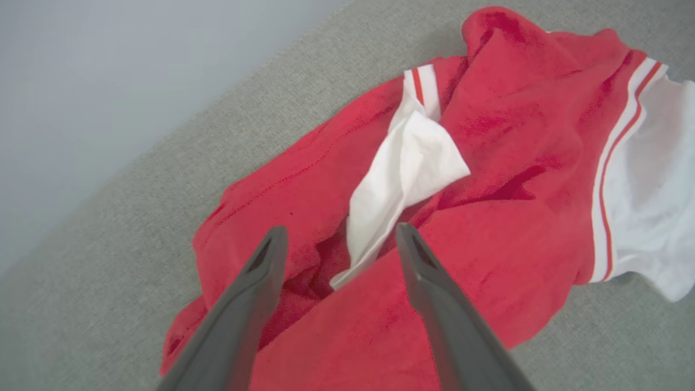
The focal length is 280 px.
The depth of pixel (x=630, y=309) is 18.7 cm.
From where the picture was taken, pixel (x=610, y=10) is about 23.7 cm away.
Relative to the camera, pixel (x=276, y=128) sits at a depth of 21.7 cm.
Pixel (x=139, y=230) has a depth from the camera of 20.5 cm.
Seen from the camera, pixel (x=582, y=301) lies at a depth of 18.7 cm.
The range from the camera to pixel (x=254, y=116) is 22.0 cm.
